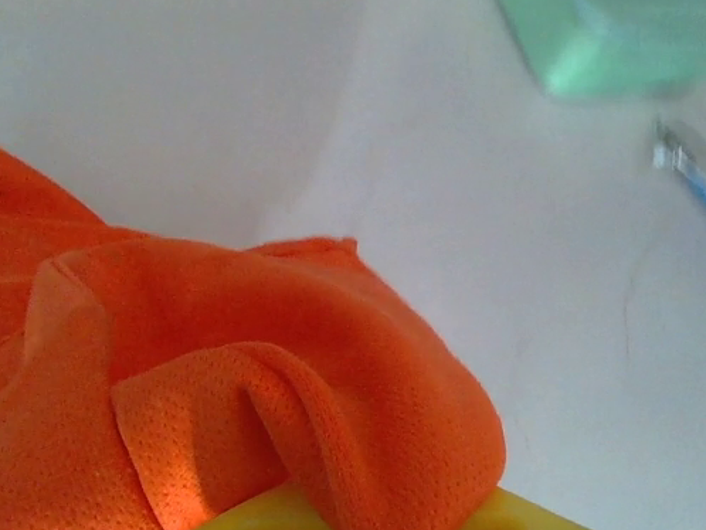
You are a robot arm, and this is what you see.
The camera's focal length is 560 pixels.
Query: How far into the scene is point (x=418, y=496), counting from the camera? In cm, please. Round it. Use a full sentence.
Result: The z-distance from the camera to point (x=418, y=496) is 7 centimetres.
Query: Find the distance between point (x=637, y=47) and the camera. In cm, please. Round it. Use a full sentence.
Result: In this image, the depth of point (x=637, y=47) is roughly 50 centimetres.
Query: From point (x=418, y=496), how far is point (x=262, y=527)? In cm, please. Round it. Use a full sentence.
Result: Going straight from point (x=418, y=496) to point (x=262, y=527) covers 2 centimetres.
